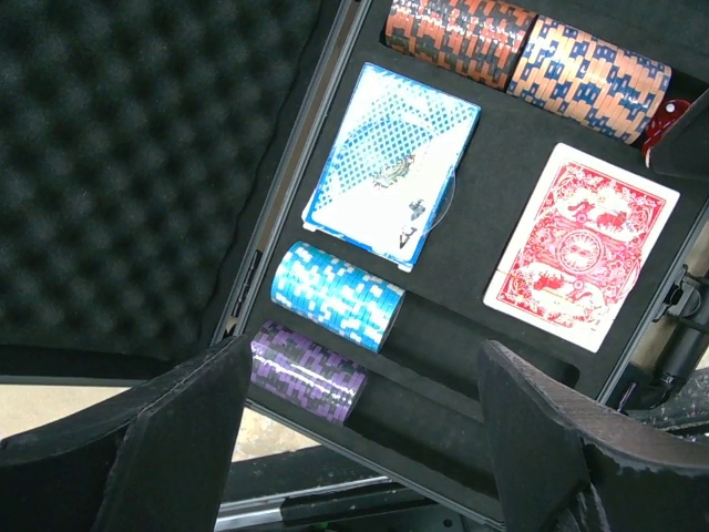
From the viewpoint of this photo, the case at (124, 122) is 23.3 cm away.
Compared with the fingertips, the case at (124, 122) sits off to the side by 12.2 cm left.
